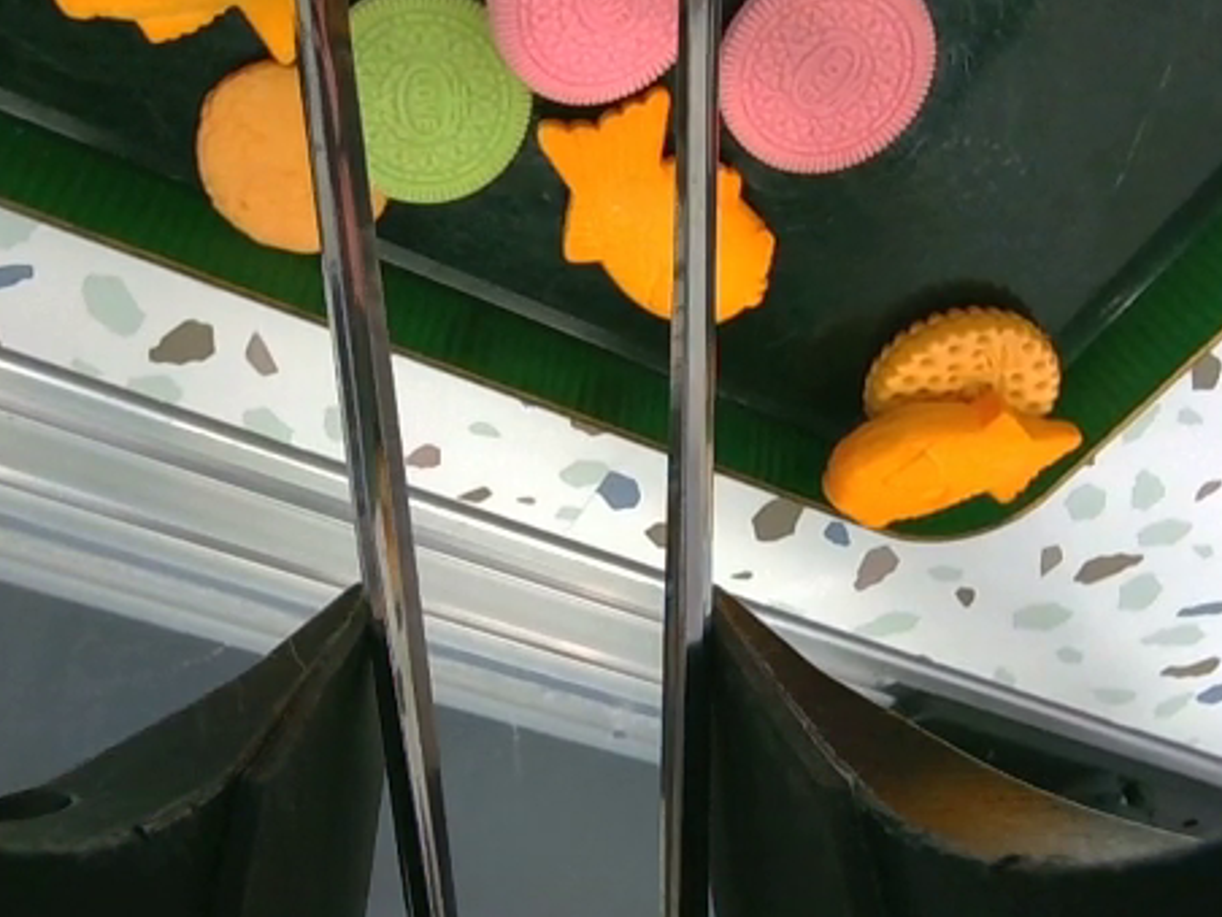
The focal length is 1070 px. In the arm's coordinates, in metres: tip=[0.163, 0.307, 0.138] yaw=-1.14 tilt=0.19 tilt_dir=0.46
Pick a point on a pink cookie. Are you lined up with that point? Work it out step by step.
Pink cookie: at (831, 47)
Spot straight below the gripper: (546, 211)
Offset right in the picture: about 0.057 m
Offset up in the picture: about 0.041 m
Picture right, in the arm's axes = (cos(yaw), sin(yaw)) = (cos(-1.14), sin(-1.14)) = (0.418, -0.909)
Picture up, in the arm's axes = (-sin(yaw), cos(yaw)) = (0.909, 0.418)
Move = offset right * picture right + offset up * picture up = 0.057 * (0.418, -0.909) + 0.041 * (0.909, 0.418) = (0.061, -0.035) m
New position = tip + move = (0.163, 0.307) + (0.061, -0.035) = (0.224, 0.272) m
Length of the move = sqrt(0.061^2 + (-0.035)^2) = 0.070 m
Lined up (within 0.02 m)? 0.070 >= 0.02, so no
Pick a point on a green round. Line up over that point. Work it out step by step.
Green round: at (447, 112)
Spot straight below the gripper: (546, 211)
Offset right in the picture: about -0.021 m
Offset up in the picture: about 0.029 m
Picture right, in the arm's axes = (cos(yaw), sin(yaw)) = (cos(-1.14), sin(-1.14)) = (0.418, -0.909)
Picture up, in the arm's axes = (-sin(yaw), cos(yaw)) = (0.909, 0.418)
Move = offset right * picture right + offset up * picture up = -0.021 * (0.418, -0.909) + 0.029 * (0.909, 0.418) = (0.018, 0.031) m
New position = tip + move = (0.163, 0.307) + (0.018, 0.031) = (0.181, 0.338) m
Length of the move = sqrt(0.018^2 + 0.031^2) = 0.036 m
Lined up before the move (within 0.02 m)? 0.036 >= 0.02, so no
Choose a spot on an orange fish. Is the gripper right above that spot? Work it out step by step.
Orange fish: at (920, 458)
Spot straight below the gripper: (546, 211)
Offset right in the picture: about 0.091 m
Offset up in the picture: about -0.052 m
Picture right, in the arm's axes = (cos(yaw), sin(yaw)) = (cos(-1.14), sin(-1.14)) = (0.418, -0.909)
Picture up, in the arm's axes = (-sin(yaw), cos(yaw)) = (0.909, 0.418)
Move = offset right * picture right + offset up * picture up = 0.091 * (0.418, -0.909) + (-0.052) * (0.909, 0.418) = (-0.009, -0.104) m
New position = tip + move = (0.163, 0.307) + (-0.009, -0.104) = (0.154, 0.203) m
Length of the move = sqrt((-0.009)^2 + (-0.104)^2) = 0.104 m
Lined up (within 0.02 m)? 0.104 >= 0.02, so no
